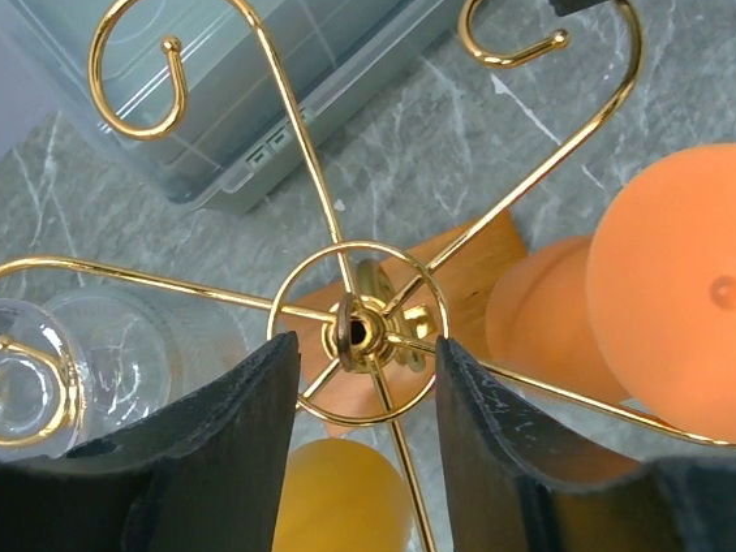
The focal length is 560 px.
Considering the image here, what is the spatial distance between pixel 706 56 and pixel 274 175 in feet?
1.257

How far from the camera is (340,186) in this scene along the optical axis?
51.1 cm

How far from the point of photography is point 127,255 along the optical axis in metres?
0.539

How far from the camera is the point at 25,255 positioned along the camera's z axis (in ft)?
1.824

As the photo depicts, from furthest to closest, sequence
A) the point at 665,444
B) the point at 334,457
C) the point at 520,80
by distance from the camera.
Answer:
the point at 520,80, the point at 665,444, the point at 334,457

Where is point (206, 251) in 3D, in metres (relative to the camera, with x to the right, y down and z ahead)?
(-0.149, -0.022, 0.527)

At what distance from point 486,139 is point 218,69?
0.248 meters

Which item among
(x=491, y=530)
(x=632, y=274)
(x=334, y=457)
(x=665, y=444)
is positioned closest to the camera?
(x=491, y=530)

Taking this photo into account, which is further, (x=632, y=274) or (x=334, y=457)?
(x=334, y=457)

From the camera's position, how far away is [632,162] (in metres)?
0.470

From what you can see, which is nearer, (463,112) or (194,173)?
(194,173)

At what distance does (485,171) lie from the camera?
1.609ft

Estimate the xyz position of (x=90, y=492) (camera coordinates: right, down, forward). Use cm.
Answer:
(-2.4, 1.9, 4.8)

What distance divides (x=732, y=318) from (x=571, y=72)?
1.333 ft

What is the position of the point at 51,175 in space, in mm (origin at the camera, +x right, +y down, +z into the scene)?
(-310, -99, 560)

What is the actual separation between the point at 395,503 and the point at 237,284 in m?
0.295

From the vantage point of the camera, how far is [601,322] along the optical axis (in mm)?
138

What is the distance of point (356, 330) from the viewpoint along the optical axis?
0.168 meters

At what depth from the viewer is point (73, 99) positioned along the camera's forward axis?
1.049 ft

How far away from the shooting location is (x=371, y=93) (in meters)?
0.486

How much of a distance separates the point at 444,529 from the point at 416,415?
0.318 feet

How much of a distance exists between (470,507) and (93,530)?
0.054 m

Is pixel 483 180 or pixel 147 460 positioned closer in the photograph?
pixel 147 460
